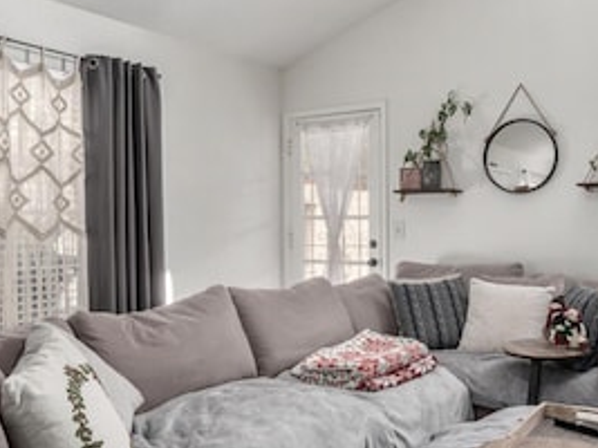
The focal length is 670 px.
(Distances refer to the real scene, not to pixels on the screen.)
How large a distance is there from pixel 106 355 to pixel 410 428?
1.24m

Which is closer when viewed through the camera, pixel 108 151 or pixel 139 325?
pixel 139 325

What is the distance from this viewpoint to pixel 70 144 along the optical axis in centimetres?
375

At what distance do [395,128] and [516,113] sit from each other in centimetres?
87

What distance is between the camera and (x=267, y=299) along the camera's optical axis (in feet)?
11.1

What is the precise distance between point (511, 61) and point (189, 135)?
2190 mm

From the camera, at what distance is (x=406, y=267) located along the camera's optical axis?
4413mm

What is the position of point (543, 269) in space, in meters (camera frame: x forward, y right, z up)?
(4.24, 1.56, -0.29)

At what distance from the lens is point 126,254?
3.93 m

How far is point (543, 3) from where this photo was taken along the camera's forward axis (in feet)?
13.9

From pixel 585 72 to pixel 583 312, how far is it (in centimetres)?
155

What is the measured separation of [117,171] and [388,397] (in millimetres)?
2058

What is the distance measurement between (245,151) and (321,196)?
26.7 inches

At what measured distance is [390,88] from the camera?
4.86 metres

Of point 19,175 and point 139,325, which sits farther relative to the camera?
point 19,175

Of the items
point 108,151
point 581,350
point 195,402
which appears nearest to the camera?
point 195,402

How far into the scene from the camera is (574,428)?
6.73ft

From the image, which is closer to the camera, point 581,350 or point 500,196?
point 581,350

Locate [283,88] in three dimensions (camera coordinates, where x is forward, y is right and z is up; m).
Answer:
(5.41, -0.12, 1.09)

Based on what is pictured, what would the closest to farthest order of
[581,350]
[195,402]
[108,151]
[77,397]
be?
[77,397] < [195,402] < [581,350] < [108,151]

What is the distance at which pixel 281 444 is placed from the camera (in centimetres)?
216

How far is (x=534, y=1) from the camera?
427 cm

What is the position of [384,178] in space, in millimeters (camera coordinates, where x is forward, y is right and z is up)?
(4883, 626, 335)
